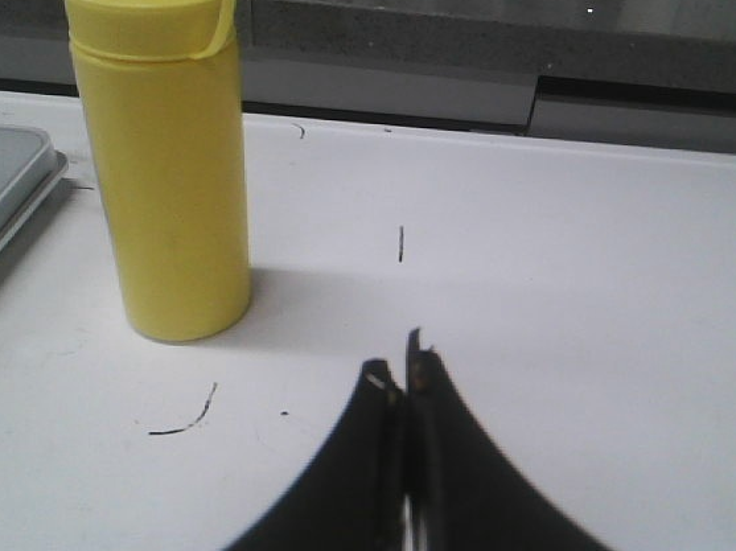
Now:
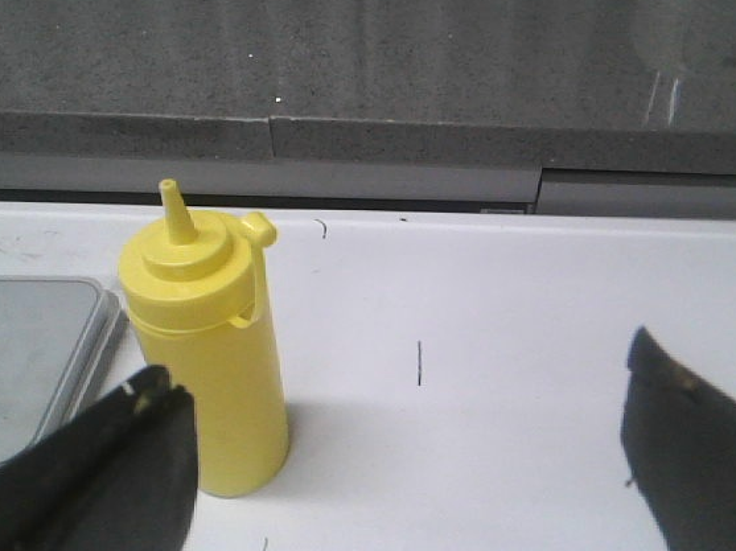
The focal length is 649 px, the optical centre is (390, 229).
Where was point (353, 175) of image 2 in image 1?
[337, 78]
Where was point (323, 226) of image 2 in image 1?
[301, 129]
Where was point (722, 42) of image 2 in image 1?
out of view
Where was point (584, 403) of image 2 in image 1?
[582, 288]
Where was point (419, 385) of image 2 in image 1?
[400, 262]
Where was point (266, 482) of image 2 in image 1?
[220, 332]
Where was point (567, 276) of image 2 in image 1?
[562, 185]
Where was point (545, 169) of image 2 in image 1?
[541, 78]
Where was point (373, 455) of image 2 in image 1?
[345, 317]
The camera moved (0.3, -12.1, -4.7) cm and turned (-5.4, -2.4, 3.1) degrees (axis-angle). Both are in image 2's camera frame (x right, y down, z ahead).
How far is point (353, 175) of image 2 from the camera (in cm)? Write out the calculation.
In image 1: (337, 78)
Lens distortion: small
Without the rotation = (337, 78) rotated by (5.4, 2.4, -3.1) degrees = (353, 15)
Shift in y = 15 - 175 = -160 px
Pixels from centre = 15 - 229 = -214 px
Depth = (focal length × move down - pixels from centre × move ahead) / shift = (649 × (-12.1) - (-214) × (-4.7)) / (-160) = (-7852.9 - 1005.8) / (-160) = -8858.7 / (-160) = 55.4 cm
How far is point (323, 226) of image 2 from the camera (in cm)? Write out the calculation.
In image 1: (301, 129)
Lens distortion: small
Without the rotation = (301, 129) rotated by (5.4, 2.4, -3.1) degrees = (320, 70)
Shift in y = 70 - 226 = -156 px
Pixels from centre = 70 - 229 = -159 px
Depth = (focal length × move down - pixels from centre × move ahead) / shift = (649 × (-12.1) - (-159) × (-4.7)) / (-156) = (-7852.9 - 747.3) / (-156) = -8600.2 / (-156) = 55.1 cm
